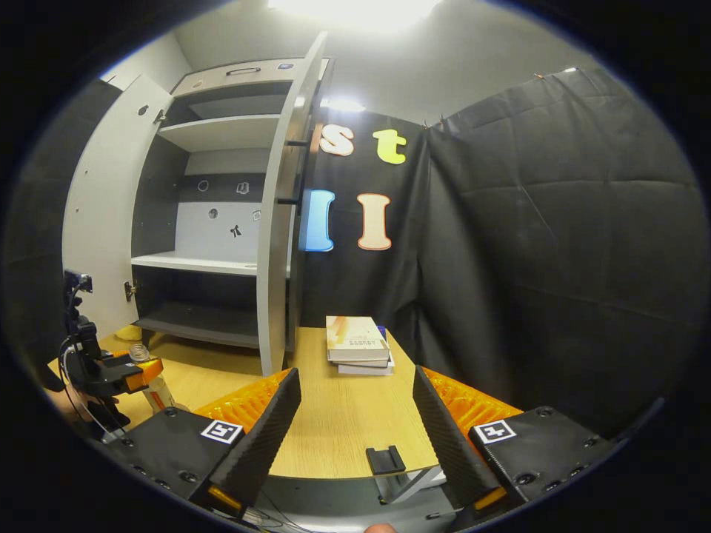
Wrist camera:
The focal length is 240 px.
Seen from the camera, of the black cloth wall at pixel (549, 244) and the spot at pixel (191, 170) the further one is the spot at pixel (191, 170).
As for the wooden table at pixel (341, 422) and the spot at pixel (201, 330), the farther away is the spot at pixel (201, 330).
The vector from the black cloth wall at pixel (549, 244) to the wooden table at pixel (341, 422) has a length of 79 cm.
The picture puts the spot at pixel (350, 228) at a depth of 106 cm.
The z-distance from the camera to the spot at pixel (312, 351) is 74 cm.
